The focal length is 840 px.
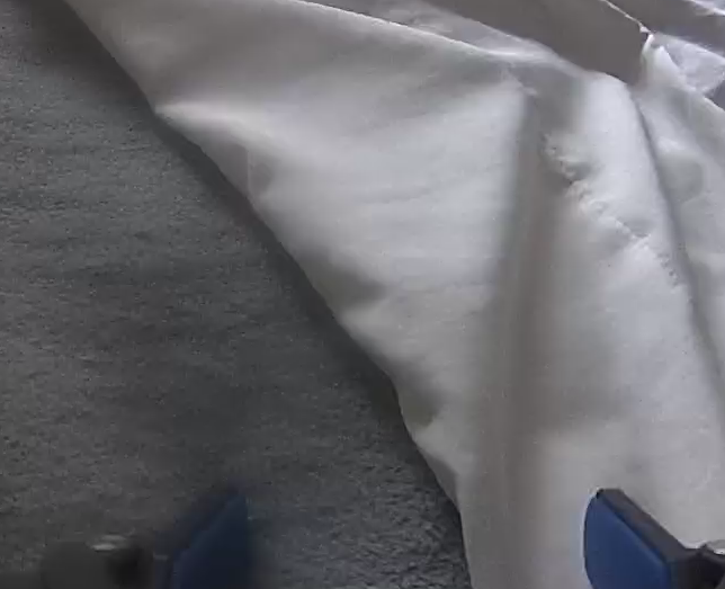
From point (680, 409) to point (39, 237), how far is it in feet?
0.48

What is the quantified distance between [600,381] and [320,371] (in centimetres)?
6.1

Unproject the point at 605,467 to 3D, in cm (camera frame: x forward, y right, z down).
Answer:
(16.3, 4.9, 3.5)

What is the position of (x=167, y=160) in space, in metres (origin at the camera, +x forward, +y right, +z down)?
(0.204, -0.049, -0.033)

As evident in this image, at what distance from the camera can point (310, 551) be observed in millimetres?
151

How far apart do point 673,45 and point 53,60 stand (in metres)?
0.24

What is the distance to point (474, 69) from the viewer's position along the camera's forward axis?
0.23 meters

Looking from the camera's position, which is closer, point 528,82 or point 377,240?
point 377,240

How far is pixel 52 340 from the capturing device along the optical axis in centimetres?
16.4

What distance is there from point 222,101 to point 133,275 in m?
0.06

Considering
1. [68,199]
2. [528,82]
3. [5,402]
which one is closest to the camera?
[5,402]

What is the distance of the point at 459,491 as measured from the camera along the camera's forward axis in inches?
6.17

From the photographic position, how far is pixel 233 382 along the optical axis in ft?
0.56

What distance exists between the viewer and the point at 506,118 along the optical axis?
224 mm

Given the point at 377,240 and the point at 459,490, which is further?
the point at 377,240

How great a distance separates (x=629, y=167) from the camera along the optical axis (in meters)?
0.23

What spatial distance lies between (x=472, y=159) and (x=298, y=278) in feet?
0.18

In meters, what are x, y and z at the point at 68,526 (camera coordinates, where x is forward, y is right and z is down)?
(0.141, -0.053, 0.041)

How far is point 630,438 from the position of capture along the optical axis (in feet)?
0.55

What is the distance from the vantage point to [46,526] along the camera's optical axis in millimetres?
140

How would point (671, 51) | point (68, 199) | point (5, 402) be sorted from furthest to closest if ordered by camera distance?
point (671, 51), point (68, 199), point (5, 402)

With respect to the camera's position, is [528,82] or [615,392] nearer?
[615,392]

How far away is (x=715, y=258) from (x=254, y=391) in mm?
136
